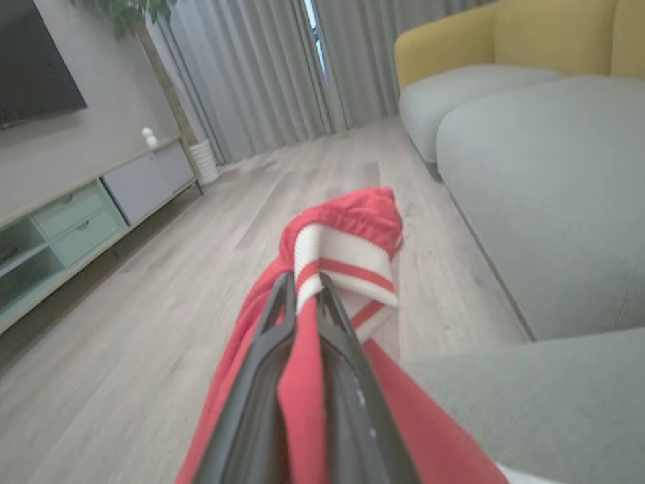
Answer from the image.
- How much further away from here is the spot at pixel column 37, row 375 than the spot at pixel column 623, row 417? A rough figure will do. Answer in a sentence.
- In this image, the spot at pixel column 37, row 375 is behind the spot at pixel column 623, row 417 by roughly 0.9 m.
- How much further away from here is the spot at pixel column 202, row 37 than the spot at pixel column 87, row 79? A rough figure will do. Answer in a sentence.
- In this image, the spot at pixel column 202, row 37 is behind the spot at pixel column 87, row 79 by roughly 1.0 m.
- How much further away from here is the spot at pixel column 133, row 206 than the spot at pixel column 473, row 411? A rough figure will do. Answer in a sentence.
- In this image, the spot at pixel column 133, row 206 is behind the spot at pixel column 473, row 411 by roughly 1.7 m.
- how far apart the spot at pixel column 193, row 46 and the spot at pixel column 473, row 411
A rough figure will do. Answer in a sentence.
- The actual distance between the spot at pixel column 193, row 46 and the spot at pixel column 473, row 411 is close to 3.8 m.
